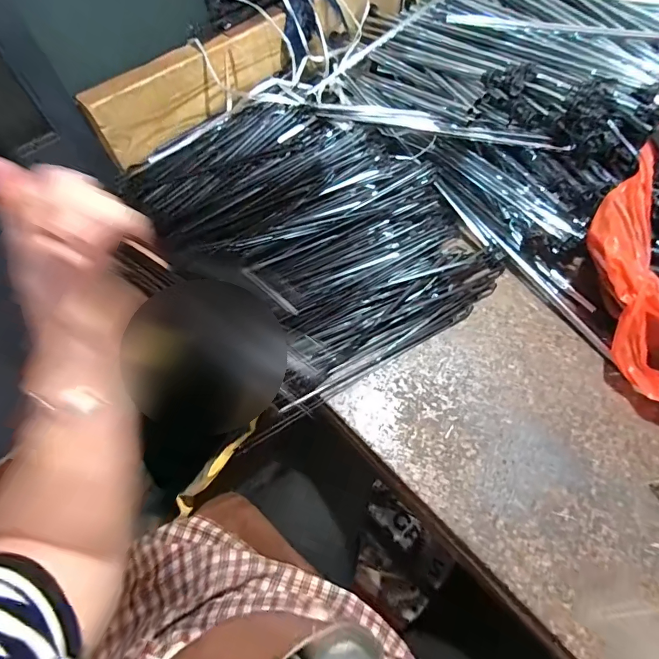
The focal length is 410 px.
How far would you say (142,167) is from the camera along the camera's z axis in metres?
0.545

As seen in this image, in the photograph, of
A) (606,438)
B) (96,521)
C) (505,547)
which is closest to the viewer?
(96,521)

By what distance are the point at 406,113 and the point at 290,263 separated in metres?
0.249

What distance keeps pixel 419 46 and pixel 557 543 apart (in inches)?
25.77

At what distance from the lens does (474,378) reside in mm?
438

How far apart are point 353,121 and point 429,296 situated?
0.254 m

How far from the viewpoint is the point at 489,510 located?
1.244 ft

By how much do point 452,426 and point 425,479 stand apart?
59mm

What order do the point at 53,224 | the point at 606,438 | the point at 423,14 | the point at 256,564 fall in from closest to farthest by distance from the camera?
the point at 53,224 < the point at 606,438 < the point at 256,564 < the point at 423,14

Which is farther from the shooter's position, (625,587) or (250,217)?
(250,217)

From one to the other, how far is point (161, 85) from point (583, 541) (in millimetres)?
681

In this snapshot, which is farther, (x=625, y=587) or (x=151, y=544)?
(x=151, y=544)

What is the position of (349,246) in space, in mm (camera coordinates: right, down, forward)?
(24, -99, 471)

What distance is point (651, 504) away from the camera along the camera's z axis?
37.7 centimetres

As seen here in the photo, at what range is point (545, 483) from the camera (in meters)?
0.386

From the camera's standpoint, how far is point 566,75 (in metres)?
0.459

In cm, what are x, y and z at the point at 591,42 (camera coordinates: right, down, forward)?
(34.3, -37.7, 51.1)

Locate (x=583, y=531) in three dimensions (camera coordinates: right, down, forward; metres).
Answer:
(0.225, 0.177, 0.369)

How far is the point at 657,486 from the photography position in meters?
0.377

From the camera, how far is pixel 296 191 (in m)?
0.486

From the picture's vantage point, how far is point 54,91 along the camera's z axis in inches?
29.04

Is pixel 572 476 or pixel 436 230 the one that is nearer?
pixel 572 476

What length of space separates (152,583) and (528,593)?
378mm
